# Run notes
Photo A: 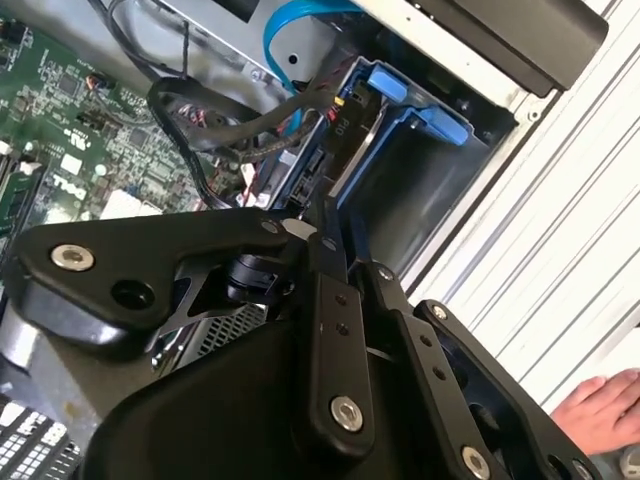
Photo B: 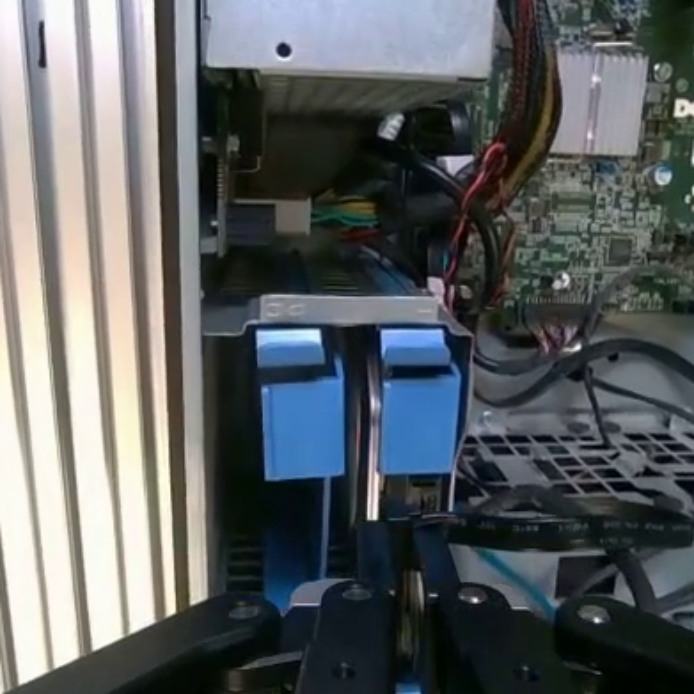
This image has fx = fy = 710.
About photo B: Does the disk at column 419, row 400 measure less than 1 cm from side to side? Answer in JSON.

{"estimate": false}

